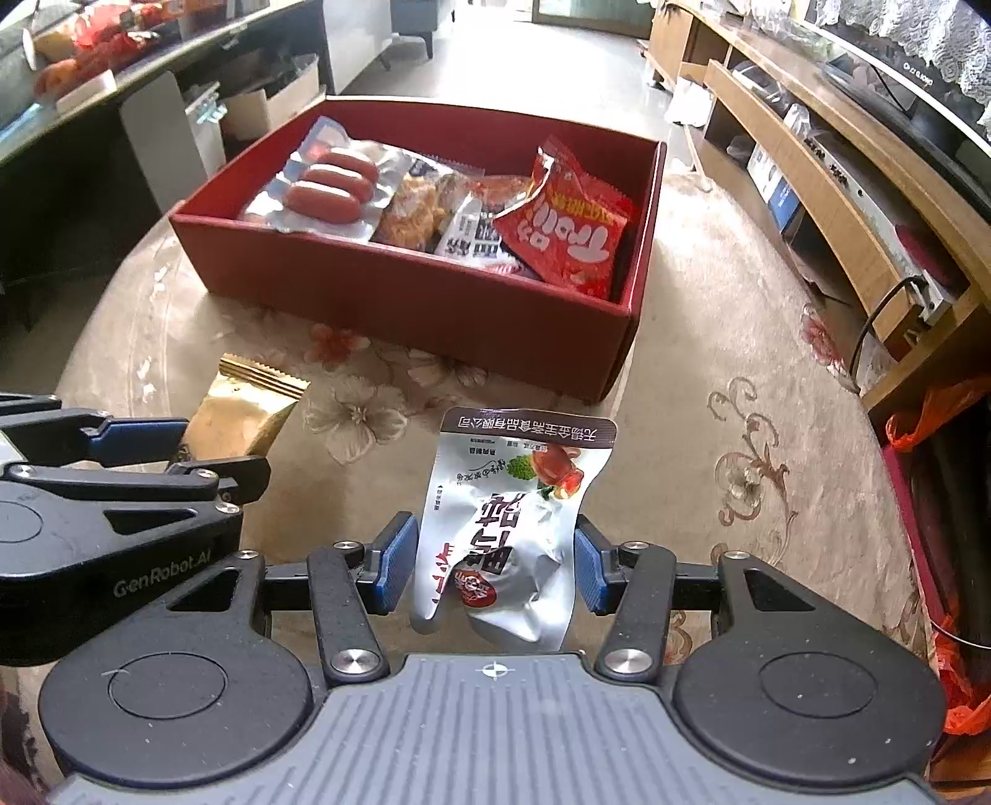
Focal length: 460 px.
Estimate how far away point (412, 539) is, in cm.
12.6
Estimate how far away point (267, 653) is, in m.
0.054
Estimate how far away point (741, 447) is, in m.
0.220
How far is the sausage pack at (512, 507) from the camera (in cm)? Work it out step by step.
Actual span ~ 7.1 cm
Edge pixels: (486, 639), (532, 409)
Span in the image = sqrt((532 - 486)**2 + (639 - 409)**2) = 235 px
Depth = focal length * actual span / span in the image = 460 * 7.1 / 235 = 13.9 cm
